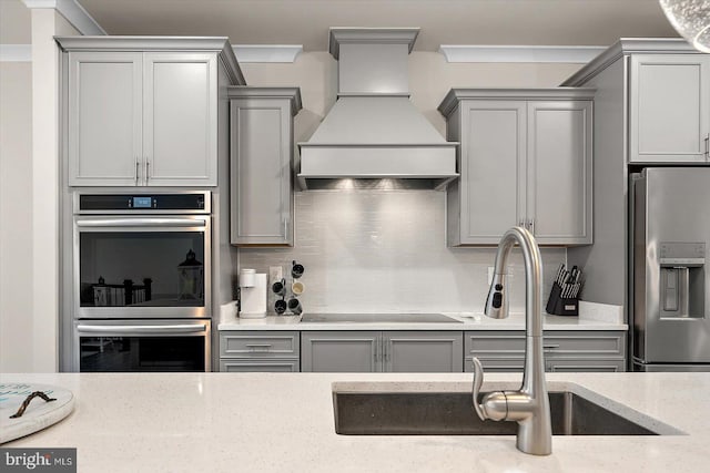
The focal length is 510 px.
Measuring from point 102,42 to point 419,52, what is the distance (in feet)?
6.84

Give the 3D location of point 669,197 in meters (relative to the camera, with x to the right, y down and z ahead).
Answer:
(1.72, -0.21, 2.81)

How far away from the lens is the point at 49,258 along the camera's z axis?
9.23 feet

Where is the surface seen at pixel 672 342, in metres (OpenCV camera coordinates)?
(1.73, 0.58, 2.81)

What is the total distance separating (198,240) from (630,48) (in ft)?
8.89

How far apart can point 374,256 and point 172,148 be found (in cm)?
154

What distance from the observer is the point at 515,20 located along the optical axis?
3279mm

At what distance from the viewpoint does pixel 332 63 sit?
3.73 metres

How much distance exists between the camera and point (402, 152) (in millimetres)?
3166

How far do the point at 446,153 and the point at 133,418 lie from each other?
7.95 feet

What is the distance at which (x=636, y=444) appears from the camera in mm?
1015

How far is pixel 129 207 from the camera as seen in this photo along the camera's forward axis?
2.90 metres

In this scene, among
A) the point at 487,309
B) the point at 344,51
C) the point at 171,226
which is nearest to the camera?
the point at 487,309

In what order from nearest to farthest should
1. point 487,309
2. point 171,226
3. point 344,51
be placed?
point 487,309, point 171,226, point 344,51

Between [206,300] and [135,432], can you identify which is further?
[206,300]

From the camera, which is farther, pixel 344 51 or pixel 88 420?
pixel 344 51

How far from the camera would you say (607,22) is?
10.8 ft

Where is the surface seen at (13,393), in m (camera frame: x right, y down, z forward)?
(-0.84, 0.39, 1.26)

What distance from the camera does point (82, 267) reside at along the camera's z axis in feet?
9.37

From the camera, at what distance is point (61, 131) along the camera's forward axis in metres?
2.88

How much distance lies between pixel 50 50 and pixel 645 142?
3404mm

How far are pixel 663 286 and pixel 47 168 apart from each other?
346 cm

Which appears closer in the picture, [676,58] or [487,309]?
[487,309]
